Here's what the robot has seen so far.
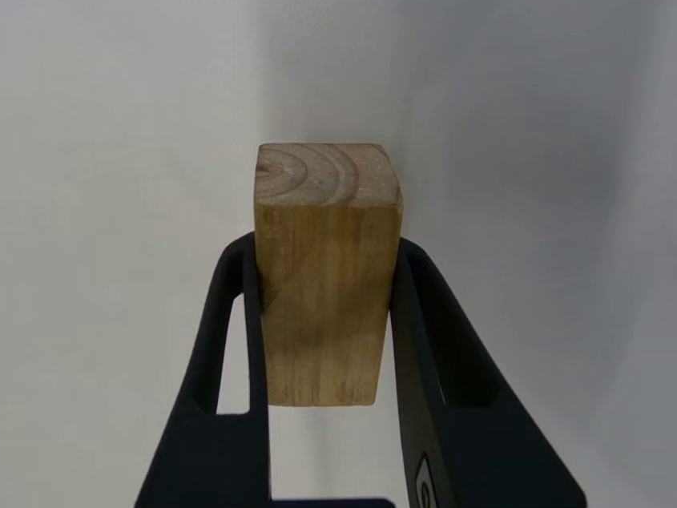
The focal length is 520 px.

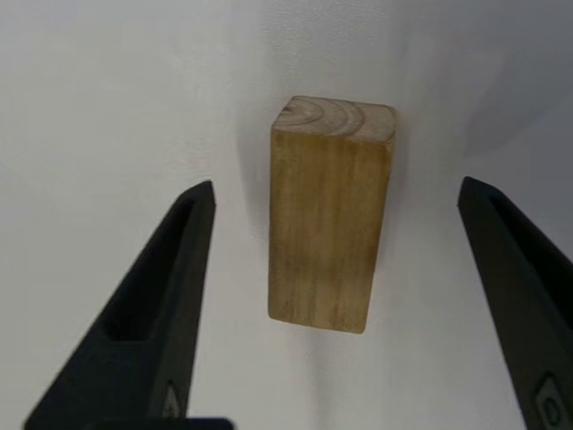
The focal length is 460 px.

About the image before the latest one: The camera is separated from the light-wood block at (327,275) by 111 millimetres.
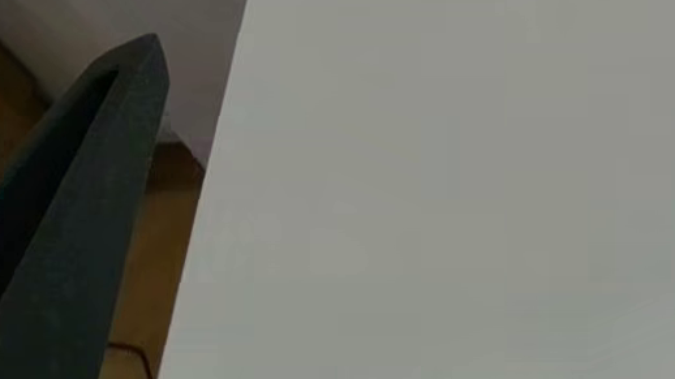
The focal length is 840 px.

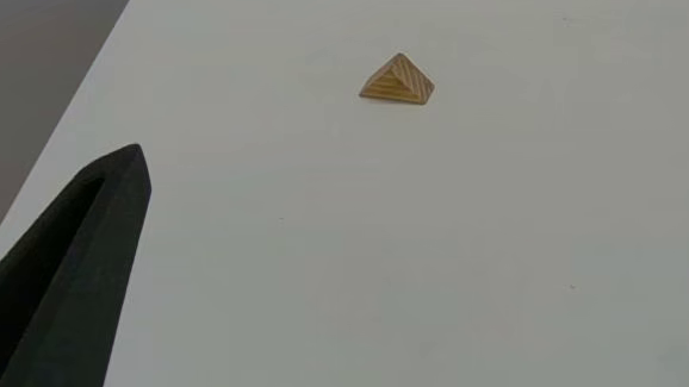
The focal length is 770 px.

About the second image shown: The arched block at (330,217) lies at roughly 110 millimetres from the camera.
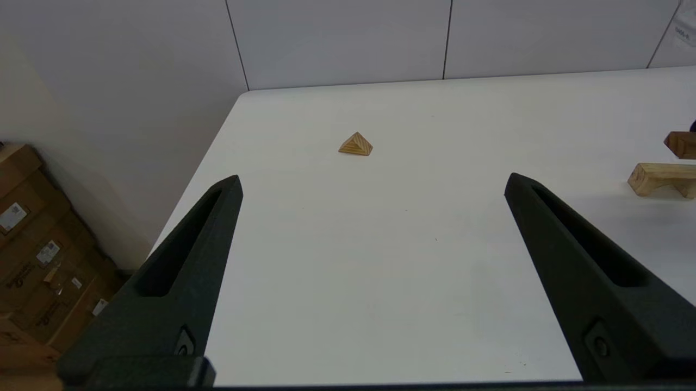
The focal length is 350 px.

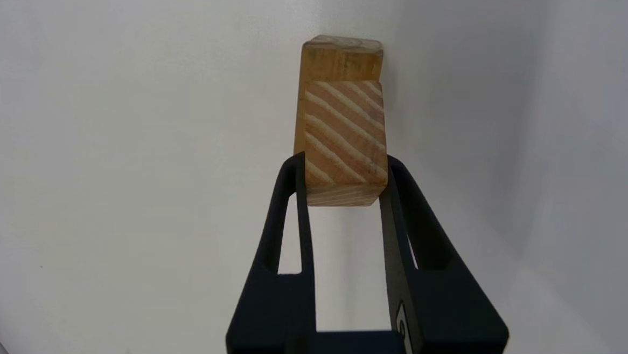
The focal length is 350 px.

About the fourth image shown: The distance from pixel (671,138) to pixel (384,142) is 178 millimetres.
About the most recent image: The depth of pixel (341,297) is 238 millimetres.
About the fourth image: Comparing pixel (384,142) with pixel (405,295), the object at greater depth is pixel (384,142).
